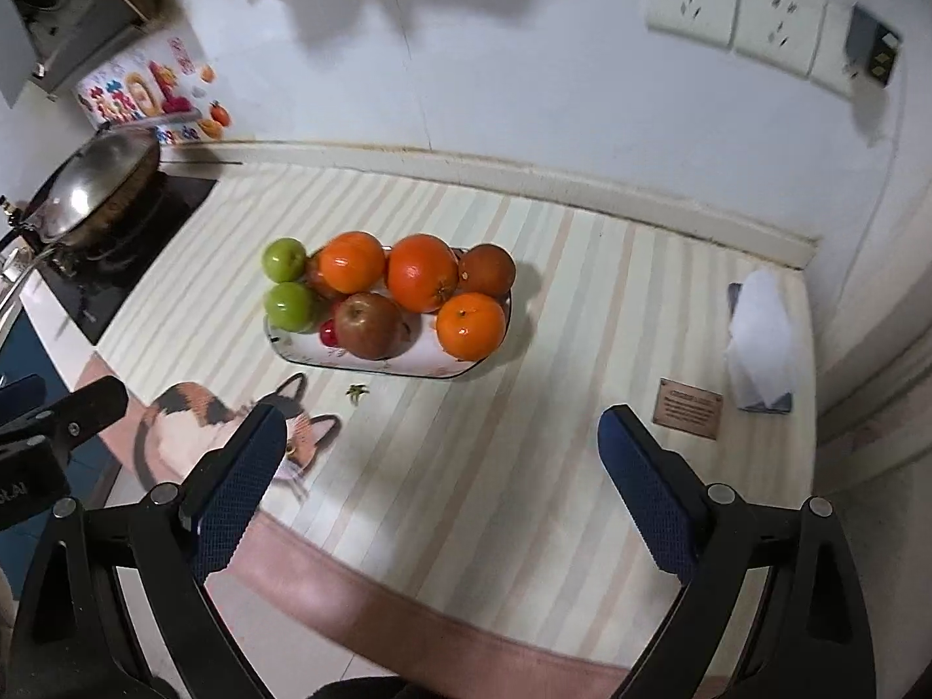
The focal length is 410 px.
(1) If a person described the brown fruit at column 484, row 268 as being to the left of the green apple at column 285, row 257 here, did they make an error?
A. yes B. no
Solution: A. yes
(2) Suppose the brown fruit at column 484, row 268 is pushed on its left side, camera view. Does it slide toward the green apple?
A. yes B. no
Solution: B. no
